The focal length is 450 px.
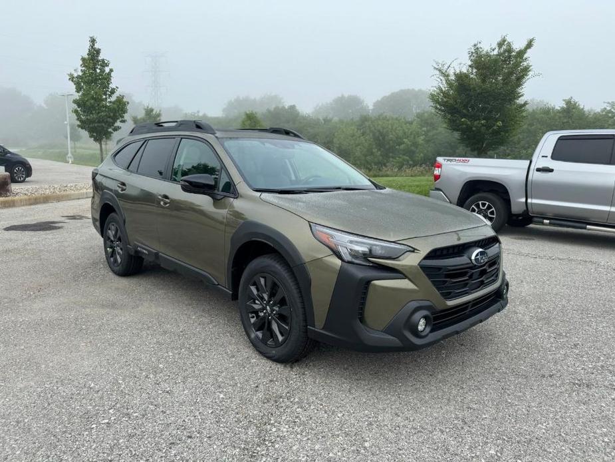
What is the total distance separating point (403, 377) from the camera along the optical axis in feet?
10.2

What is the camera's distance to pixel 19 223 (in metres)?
8.58

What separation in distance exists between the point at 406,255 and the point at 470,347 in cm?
132

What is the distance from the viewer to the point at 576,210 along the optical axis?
288 inches

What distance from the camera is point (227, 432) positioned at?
8.20ft

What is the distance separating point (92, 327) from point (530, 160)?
289 inches

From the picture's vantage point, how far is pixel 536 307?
4496mm

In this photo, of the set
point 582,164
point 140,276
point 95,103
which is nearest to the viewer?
point 140,276

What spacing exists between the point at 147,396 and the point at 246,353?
815mm

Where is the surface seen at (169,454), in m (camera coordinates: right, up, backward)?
(-0.72, -1.15, -2.32)

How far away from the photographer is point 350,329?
275cm

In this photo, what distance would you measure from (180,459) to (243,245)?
5.09ft

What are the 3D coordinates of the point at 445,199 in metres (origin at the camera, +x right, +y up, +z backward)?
(2.60, 0.60, -8.45)

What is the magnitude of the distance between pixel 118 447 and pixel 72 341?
5.14 feet

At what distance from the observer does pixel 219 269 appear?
3.67 meters

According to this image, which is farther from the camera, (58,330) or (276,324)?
(58,330)

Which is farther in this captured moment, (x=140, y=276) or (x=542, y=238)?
(x=542, y=238)

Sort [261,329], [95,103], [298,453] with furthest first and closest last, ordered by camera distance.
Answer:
[95,103] > [261,329] > [298,453]

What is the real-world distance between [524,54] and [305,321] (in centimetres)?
2188

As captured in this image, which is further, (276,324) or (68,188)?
(68,188)

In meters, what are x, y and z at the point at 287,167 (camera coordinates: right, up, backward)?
(-0.18, 0.57, -4.00)

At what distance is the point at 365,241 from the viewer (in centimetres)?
276

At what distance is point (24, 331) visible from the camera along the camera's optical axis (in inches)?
149
